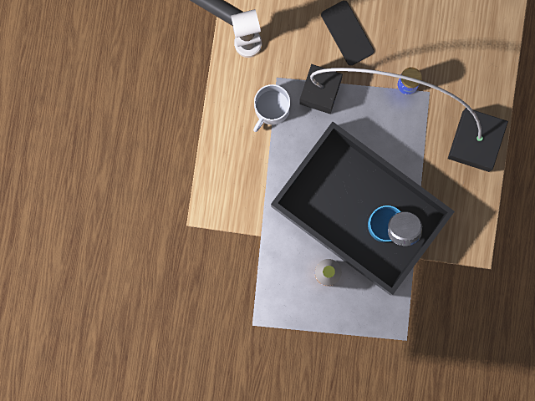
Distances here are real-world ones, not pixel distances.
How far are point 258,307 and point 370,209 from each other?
0.382 m

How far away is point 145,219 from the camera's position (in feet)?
16.631

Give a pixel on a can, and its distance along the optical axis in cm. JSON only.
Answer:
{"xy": [405, 228], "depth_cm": 415.2}

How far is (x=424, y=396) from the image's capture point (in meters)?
5.022

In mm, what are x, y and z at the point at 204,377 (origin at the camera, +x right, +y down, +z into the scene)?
(-191, 534, 5036)

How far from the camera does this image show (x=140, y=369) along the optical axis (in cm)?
504.0

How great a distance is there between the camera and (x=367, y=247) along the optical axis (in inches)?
168.59

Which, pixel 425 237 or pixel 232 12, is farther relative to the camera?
pixel 425 237

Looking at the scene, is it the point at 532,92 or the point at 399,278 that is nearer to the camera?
the point at 399,278

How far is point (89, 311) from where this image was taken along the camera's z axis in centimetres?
505.4

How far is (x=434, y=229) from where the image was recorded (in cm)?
422.2

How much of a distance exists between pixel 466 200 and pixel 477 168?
0.089m

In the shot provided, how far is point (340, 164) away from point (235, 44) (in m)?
0.412

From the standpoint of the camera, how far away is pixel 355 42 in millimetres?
4313

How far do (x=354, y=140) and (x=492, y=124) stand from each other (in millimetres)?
355

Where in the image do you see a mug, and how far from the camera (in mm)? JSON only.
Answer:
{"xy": [271, 105], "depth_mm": 4309}

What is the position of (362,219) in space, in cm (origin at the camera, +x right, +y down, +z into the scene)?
(24.4, 4.8, 428.7)

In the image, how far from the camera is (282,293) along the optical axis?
428.1cm
